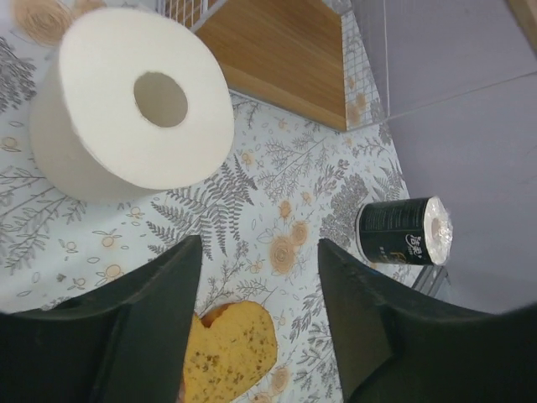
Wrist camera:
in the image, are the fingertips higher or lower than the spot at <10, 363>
Higher.

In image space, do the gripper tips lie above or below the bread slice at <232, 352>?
Above.

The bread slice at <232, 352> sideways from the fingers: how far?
26 millimeters left.

